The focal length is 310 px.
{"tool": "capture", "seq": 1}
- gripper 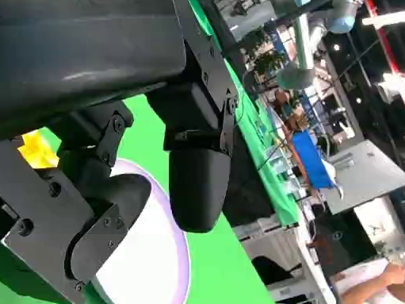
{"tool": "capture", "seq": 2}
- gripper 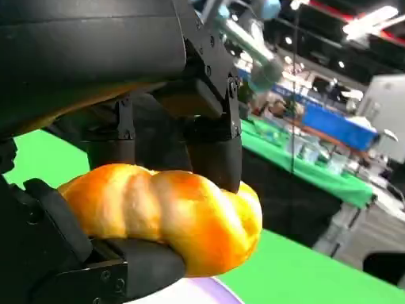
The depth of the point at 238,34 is 146 centimetres.
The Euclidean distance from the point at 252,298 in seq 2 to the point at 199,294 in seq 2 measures 9 centimetres.
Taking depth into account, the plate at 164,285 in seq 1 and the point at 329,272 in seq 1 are 131 centimetres apart.
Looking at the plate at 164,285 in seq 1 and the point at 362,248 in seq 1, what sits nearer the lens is the plate at 164,285 in seq 1.
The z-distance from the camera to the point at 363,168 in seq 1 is 154 centimetres.
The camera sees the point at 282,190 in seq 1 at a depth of 117 centimetres.
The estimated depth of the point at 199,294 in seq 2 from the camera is 30 centimetres.
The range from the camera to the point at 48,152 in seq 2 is 49 centimetres.
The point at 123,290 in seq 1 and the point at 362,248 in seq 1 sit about 143 centimetres from each other.
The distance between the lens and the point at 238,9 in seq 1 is 118 centimetres.
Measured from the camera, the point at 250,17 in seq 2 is 175 centimetres away.
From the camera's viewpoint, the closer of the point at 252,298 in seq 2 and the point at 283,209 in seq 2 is the point at 252,298 in seq 2.
